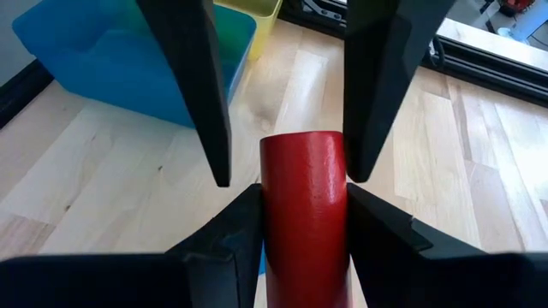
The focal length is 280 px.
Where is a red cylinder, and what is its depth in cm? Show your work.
Pixel: (303, 168)
Endpoints: (266, 222), (346, 219)
Size in pixels = √((346 - 266)² + (222 - 219)²) = 80 px
True size ≈ 2.6 cm
Depth = focal length × true size / size in pixels = 280 × 2.6 / 80 = 9.1 cm
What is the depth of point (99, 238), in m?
0.214
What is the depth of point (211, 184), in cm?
25.9
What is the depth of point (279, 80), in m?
0.358
